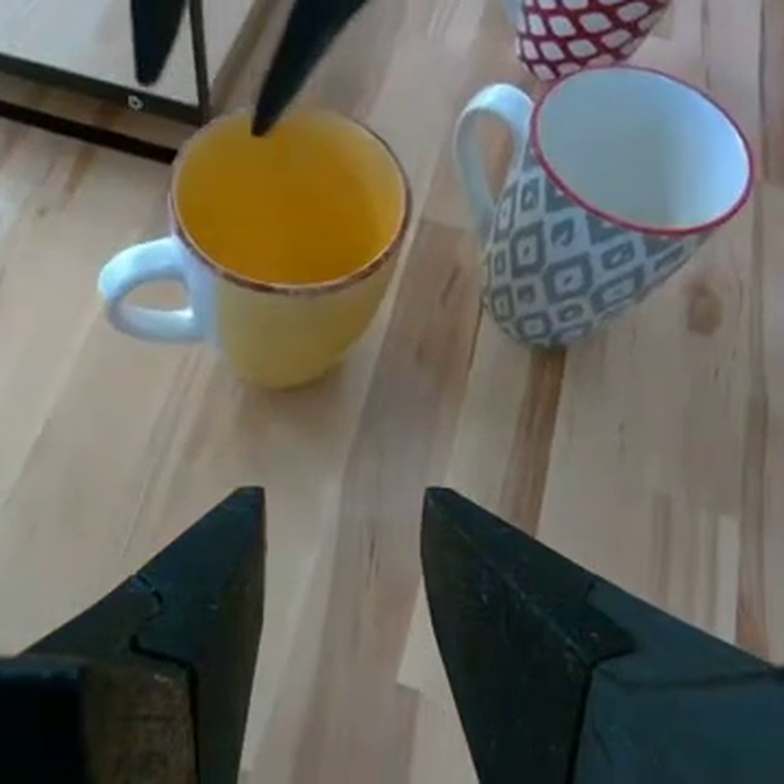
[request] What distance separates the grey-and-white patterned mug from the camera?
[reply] 30.5 cm
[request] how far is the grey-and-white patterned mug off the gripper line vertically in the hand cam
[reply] 4.0 cm up
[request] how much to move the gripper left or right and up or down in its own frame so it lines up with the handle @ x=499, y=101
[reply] 7.4 cm right / 7.1 cm up
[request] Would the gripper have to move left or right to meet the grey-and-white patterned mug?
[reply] Right
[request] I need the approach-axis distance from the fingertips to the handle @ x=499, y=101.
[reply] 21.1 cm
